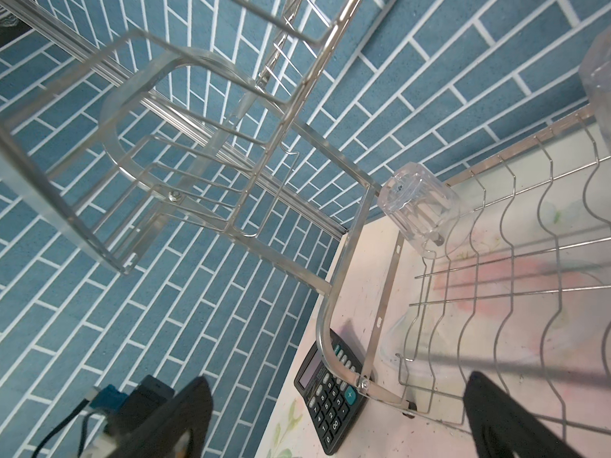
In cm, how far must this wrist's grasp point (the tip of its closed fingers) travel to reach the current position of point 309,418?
44.4

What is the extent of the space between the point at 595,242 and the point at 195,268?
68.2 cm

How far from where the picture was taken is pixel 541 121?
328 mm

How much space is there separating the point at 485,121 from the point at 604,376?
1.073ft

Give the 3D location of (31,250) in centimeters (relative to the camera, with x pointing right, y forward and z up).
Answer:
(-50.8, 54.5, -4.0)

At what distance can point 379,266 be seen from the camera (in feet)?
1.66

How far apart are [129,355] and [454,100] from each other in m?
0.73

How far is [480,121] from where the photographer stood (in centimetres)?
36.7

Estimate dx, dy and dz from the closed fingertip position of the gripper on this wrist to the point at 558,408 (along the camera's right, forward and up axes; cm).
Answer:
(19.0, 8.5, -7.8)

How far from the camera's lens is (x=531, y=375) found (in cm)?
20.1

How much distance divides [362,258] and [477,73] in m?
0.38

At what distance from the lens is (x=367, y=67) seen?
15.34 inches

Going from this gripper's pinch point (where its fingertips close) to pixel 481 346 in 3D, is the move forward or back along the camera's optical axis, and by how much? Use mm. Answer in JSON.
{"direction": "forward", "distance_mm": 160}

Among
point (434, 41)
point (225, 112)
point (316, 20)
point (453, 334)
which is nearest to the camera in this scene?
point (453, 334)

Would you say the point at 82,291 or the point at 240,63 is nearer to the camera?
the point at 240,63

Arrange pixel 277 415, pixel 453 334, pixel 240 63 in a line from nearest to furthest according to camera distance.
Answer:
pixel 453 334 → pixel 240 63 → pixel 277 415

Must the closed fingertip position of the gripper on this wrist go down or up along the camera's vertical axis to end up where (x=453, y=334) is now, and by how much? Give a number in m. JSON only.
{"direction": "down", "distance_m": 0.064}

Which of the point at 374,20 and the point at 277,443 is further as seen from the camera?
the point at 277,443

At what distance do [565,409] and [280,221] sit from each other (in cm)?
66.2

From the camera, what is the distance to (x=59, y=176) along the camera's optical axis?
59.2cm

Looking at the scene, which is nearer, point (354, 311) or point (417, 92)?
point (417, 92)

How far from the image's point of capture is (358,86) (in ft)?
1.37

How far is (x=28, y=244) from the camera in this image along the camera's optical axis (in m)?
0.55

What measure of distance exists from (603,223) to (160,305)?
28.58 inches

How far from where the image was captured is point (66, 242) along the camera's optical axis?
0.57 metres

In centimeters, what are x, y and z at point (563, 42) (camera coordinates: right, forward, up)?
(28.5, 26.2, 19.3)

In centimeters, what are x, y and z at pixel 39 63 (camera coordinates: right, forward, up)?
(-55.7, 63.3, 32.6)
